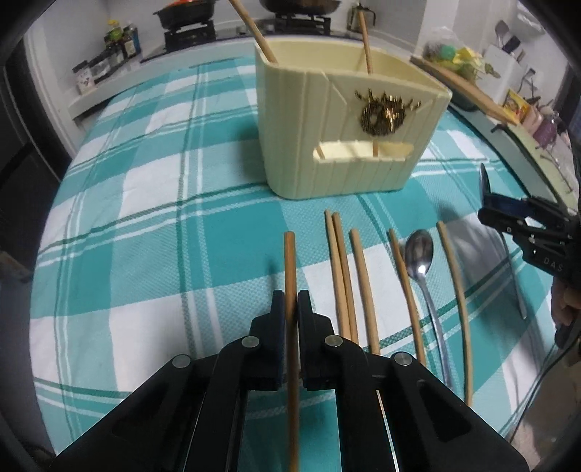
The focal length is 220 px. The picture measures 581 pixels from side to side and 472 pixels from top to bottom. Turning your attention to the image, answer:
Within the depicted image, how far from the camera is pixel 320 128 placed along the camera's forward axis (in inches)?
5.53

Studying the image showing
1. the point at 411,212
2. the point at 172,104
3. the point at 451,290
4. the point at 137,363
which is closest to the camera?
the point at 137,363

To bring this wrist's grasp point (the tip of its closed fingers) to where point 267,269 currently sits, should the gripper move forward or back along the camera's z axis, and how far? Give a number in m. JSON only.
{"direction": "forward", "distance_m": 0.043}

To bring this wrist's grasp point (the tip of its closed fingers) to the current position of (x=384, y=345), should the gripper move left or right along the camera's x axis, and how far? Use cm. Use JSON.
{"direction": "right", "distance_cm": 7.2}

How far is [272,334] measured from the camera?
80 mm

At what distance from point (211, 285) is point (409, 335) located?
16.0 centimetres

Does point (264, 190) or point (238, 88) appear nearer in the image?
point (264, 190)

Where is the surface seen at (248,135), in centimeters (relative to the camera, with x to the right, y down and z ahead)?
(-5.1, -13.2, 25.8)

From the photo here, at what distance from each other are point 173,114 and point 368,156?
32.0 centimetres

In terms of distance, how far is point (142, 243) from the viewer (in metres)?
0.18

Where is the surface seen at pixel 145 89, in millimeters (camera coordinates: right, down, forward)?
(-360, -380, 378)

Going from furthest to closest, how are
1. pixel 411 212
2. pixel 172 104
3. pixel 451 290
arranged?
1. pixel 172 104
2. pixel 411 212
3. pixel 451 290

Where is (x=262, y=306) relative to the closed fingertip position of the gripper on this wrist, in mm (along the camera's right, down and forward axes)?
(-19, 13, 29)

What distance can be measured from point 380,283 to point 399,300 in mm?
22

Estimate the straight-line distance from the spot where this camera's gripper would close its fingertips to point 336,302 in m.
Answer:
0.05

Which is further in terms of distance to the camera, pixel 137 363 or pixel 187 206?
pixel 187 206

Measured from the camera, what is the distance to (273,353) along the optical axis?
7.1 cm

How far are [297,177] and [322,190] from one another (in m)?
0.03

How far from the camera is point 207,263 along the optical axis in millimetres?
173

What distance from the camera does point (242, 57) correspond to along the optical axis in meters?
0.45

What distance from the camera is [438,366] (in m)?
0.13

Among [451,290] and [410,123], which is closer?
[410,123]

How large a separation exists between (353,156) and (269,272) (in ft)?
0.39

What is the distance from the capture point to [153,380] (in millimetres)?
49

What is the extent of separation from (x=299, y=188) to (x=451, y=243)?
0.17 metres

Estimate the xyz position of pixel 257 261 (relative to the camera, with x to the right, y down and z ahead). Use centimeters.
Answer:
(-2.4, 1.7, 17.6)

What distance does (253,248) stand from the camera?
0.18 m
